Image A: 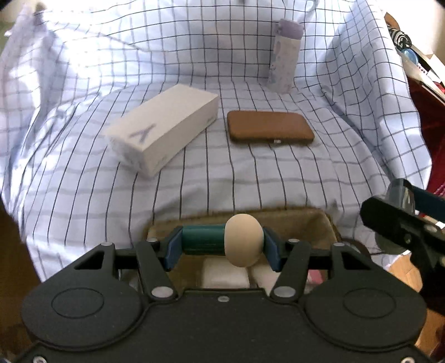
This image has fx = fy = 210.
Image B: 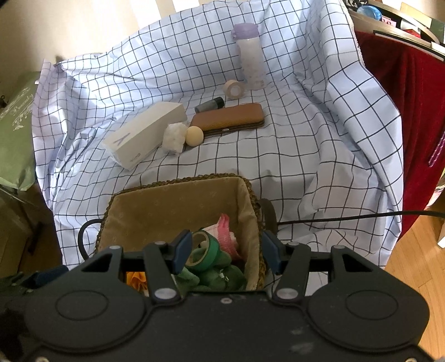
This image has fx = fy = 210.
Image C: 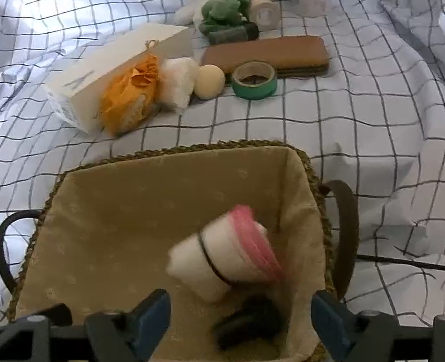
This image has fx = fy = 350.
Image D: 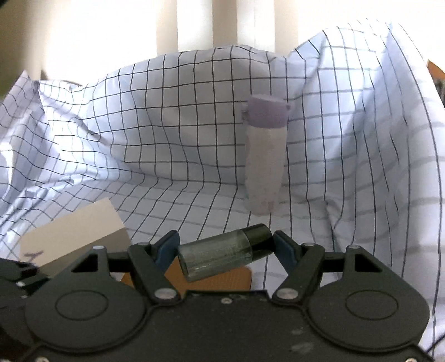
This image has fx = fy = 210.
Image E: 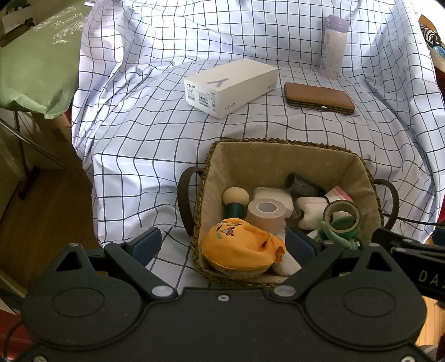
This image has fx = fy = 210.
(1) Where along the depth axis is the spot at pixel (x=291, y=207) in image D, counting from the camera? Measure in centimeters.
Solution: 34.5 centimetres
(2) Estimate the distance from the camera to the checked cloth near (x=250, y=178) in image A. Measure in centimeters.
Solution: 28.1 centimetres
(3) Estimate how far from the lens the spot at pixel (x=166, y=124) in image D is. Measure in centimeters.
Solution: 37.8 centimetres
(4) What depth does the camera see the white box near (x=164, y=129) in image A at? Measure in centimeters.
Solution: 26.1 centimetres
